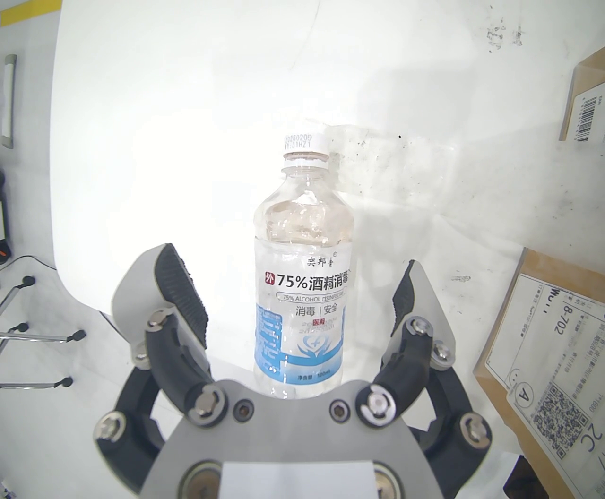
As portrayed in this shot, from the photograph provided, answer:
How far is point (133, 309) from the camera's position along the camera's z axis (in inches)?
3.43

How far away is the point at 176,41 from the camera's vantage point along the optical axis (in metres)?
0.177

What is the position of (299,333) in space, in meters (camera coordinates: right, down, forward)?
(0.003, 0.048, 0.134)

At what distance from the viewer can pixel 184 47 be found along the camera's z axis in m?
0.176

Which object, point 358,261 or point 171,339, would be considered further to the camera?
point 358,261

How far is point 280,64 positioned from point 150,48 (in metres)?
0.125

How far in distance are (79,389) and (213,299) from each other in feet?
6.187

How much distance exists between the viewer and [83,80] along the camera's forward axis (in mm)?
205

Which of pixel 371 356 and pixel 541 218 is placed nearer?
pixel 541 218

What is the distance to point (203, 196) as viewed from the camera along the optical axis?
201mm

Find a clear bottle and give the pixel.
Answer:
(302, 284)

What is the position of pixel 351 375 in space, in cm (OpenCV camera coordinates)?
(5.2, 11.4, 20.5)

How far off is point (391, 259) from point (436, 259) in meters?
0.032

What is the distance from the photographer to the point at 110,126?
209 millimetres

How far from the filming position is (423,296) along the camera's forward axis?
0.343 feet

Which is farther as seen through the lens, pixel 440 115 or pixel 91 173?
pixel 91 173

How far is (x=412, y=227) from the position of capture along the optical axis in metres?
0.166

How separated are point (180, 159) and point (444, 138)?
0.211m
